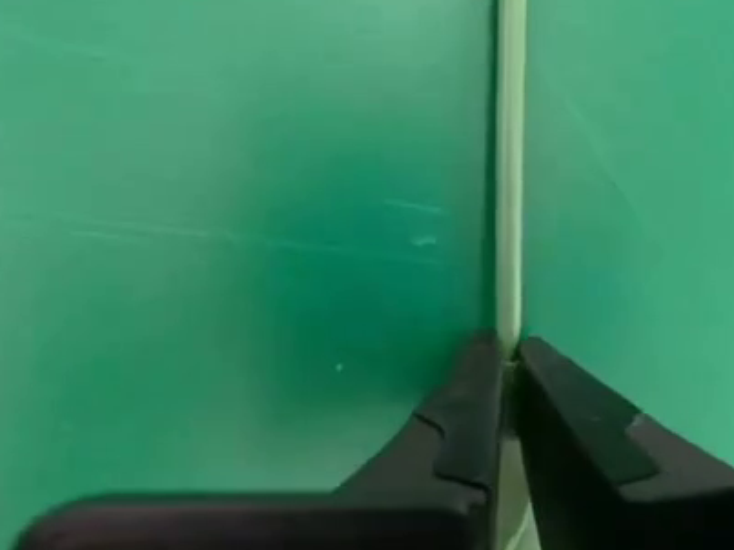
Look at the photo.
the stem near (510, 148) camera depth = 9.7 cm.
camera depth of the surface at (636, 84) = 10.1 cm.
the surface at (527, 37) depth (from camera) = 9.6 cm.
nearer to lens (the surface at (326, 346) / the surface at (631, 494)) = The surface at (631, 494).
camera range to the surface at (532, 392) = 8.6 cm.
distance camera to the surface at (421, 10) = 9.4 cm.
